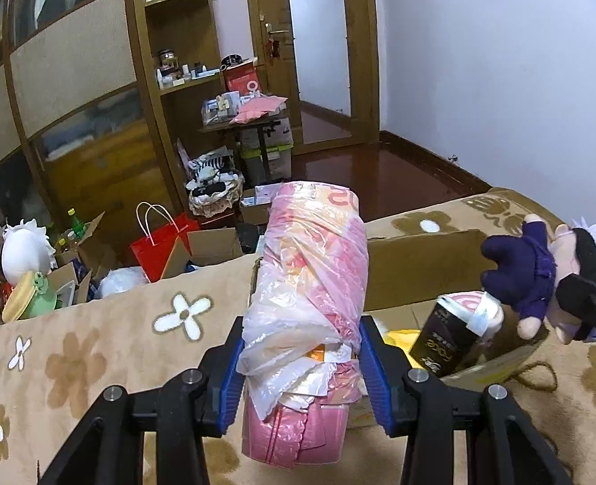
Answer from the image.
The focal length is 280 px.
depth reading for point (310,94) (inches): 70
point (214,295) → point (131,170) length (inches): 43
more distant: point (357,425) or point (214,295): point (214,295)
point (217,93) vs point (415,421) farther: point (217,93)
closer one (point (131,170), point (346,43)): point (131,170)
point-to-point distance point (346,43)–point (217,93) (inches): 42
